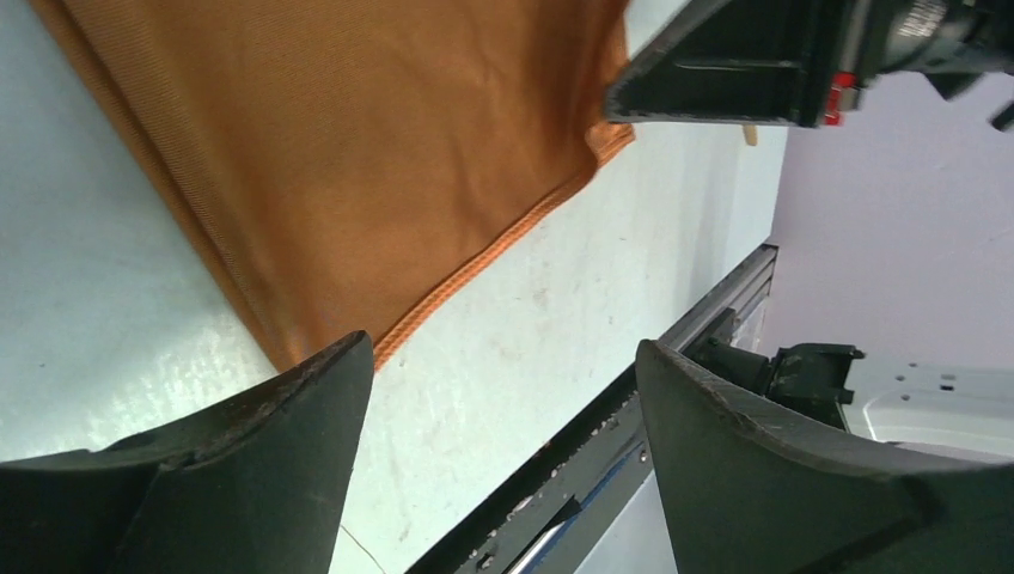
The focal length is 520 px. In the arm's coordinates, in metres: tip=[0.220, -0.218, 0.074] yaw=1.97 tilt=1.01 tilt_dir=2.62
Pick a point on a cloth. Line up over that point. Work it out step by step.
Cloth: pixel (360, 134)
Going straight down, the gripper lands at: (368, 302)
Error right in the image ≈ 0.003 m
Error up in the image ≈ 0.059 m
Image right, in the arm's axes = (cos(yaw), sin(yaw)) = (cos(1.97), sin(1.97)) = (-0.389, 0.921)
Image up, in the arm's axes = (-sin(yaw), cos(yaw)) = (-0.921, -0.389)
Move = error right × image right + error up × image up = 0.003 × (-0.389, 0.921) + 0.059 × (-0.921, -0.389) = (-0.056, -0.020) m
New position = tip + move = (0.220, -0.218) + (-0.056, -0.020) = (0.164, -0.238) m
Distance to move = √((-0.056)² + (-0.020)²) = 0.059 m
Lined up before the move (within 0.02 m)? 0.059 ≥ 0.02, so no
